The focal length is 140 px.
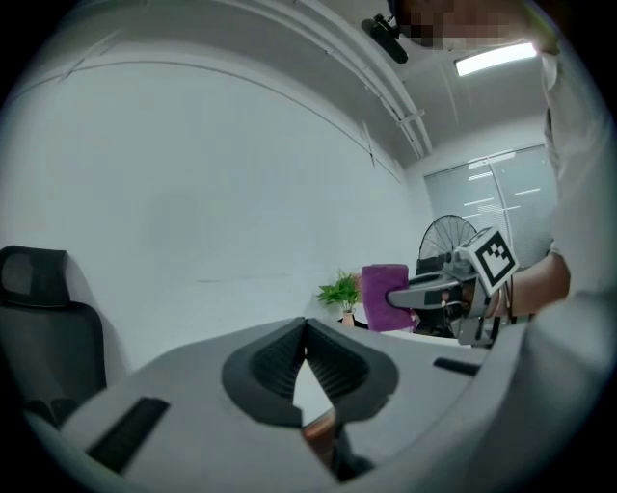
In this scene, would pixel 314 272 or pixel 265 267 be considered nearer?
pixel 265 267

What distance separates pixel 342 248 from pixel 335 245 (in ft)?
0.22

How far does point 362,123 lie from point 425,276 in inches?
78.59

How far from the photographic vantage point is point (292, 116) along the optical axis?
702 millimetres

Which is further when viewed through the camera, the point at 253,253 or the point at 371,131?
the point at 371,131

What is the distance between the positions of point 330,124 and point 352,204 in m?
0.69

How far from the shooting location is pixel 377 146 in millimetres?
1537

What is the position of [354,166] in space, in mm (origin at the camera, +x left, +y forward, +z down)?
(-354, 1029, -634)

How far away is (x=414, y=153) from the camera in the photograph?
2.11 meters

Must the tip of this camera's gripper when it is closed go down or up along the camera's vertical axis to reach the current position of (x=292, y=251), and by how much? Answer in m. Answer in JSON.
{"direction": "up", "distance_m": 0.032}

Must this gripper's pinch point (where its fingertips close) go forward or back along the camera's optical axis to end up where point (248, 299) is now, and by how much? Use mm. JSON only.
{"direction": "forward", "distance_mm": 357}

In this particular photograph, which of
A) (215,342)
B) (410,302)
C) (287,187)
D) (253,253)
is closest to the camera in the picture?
(215,342)

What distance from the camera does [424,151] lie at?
1.89 meters

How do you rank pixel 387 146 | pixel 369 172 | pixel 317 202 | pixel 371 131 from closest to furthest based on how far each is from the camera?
pixel 317 202
pixel 369 172
pixel 371 131
pixel 387 146

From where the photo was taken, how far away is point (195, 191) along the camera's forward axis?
1.291 ft

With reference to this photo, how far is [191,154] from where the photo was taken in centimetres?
38.2

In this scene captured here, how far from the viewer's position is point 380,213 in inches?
46.88

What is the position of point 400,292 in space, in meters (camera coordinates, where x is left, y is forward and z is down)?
(-0.129, 0.181, 0.065)

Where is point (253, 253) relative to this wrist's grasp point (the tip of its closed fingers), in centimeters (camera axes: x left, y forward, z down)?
(20.8, 38.8, -2.8)

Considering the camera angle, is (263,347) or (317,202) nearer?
(263,347)

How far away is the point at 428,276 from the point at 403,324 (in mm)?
89

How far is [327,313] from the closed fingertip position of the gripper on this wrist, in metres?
0.64

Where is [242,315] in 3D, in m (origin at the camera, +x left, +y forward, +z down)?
(0.229, 0.447, 0.237)

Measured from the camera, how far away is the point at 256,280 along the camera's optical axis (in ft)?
1.62

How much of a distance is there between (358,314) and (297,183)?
81.8cm

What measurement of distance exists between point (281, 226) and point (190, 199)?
34.7 centimetres

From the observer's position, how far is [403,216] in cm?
165.9
